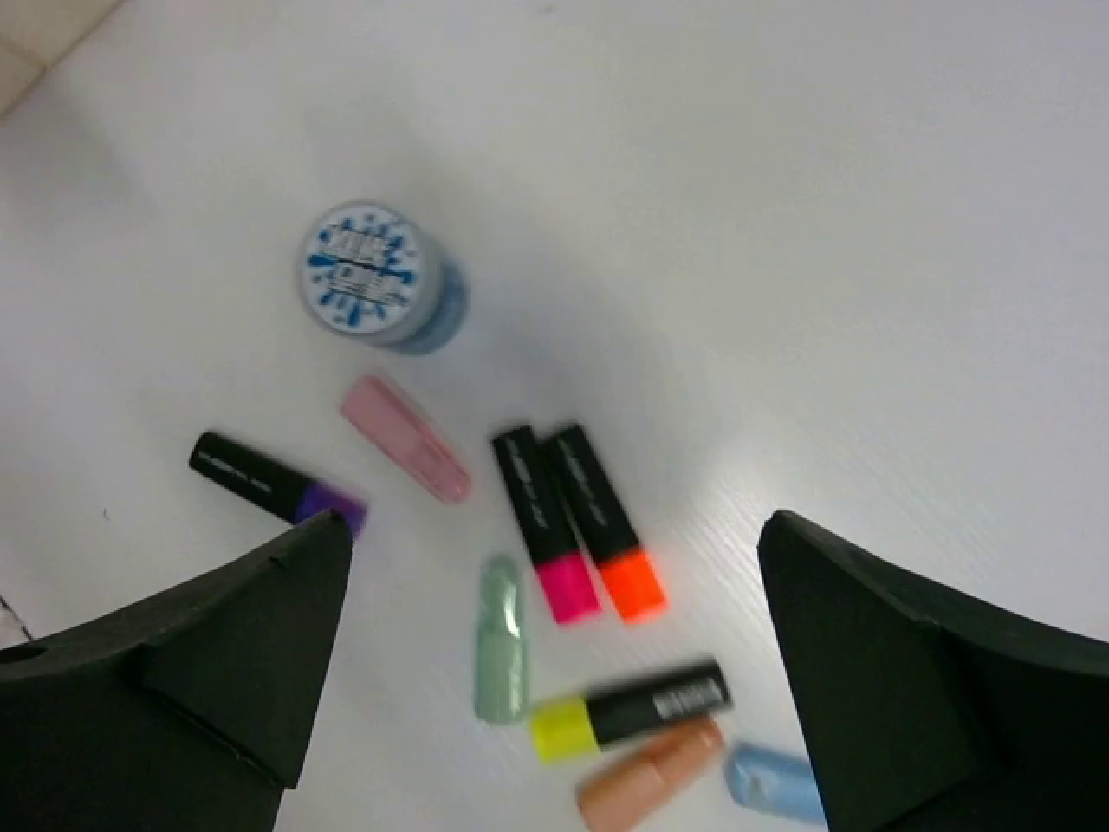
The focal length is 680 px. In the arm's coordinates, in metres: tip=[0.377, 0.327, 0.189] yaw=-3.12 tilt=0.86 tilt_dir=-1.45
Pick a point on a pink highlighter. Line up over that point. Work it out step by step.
Pink highlighter: at (383, 415)
Spot straight below the gripper: (602, 467)
Error right in the image ≈ -0.116 m
Error up in the image ≈ 0.028 m
Image right, in the arm's axes = (cos(yaw), sin(yaw)) = (cos(-3.12), sin(-3.12)) = (-1.000, -0.022)
Image up, in the arm's axes = (-sin(yaw), cos(yaw)) = (0.022, -1.000)
Move = error right × image right + error up × image up = -0.116 × (-1.000, -0.022) + 0.028 × (0.022, -1.000) = (0.117, -0.025) m
New position = tip + move = (0.377, 0.327) + (0.117, -0.025) = (0.494, 0.302) m
Length of the move = √(0.117² + (-0.025)²) = 0.120 m
Lined up to begin with (within 0.02 m)? 0.120 ≥ 0.02, so no
